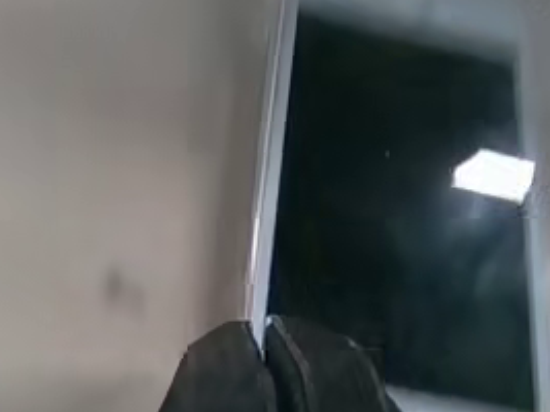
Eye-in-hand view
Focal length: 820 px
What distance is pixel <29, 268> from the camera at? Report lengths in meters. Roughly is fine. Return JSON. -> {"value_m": 0.14}
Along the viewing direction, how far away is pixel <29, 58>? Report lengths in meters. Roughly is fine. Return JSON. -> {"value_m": 0.17}
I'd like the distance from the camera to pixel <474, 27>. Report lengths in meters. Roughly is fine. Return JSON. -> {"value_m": 0.21}
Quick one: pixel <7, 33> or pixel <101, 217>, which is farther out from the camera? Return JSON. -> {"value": "pixel <7, 33>"}
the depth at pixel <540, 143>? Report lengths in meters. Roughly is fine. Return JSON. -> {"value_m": 0.20}
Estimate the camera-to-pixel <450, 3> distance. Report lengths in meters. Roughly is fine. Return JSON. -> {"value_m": 0.22}
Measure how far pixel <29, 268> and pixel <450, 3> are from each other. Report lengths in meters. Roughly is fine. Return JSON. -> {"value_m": 0.13}
